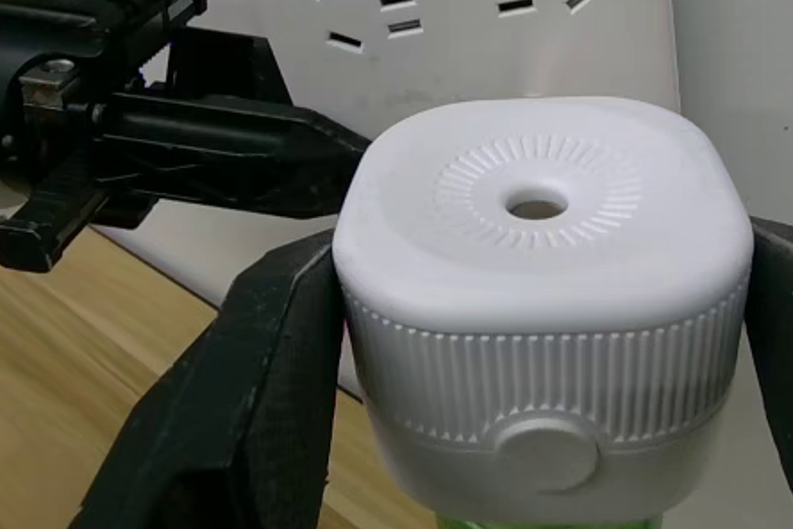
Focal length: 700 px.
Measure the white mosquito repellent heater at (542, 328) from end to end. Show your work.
True span ~ 6.5 cm
Opposite edges: (542, 99), (542, 520)
Span in pixels = 520 - 99 = 421 px
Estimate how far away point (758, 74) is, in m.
0.166
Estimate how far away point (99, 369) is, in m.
0.432
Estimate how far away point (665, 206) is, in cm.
9.3
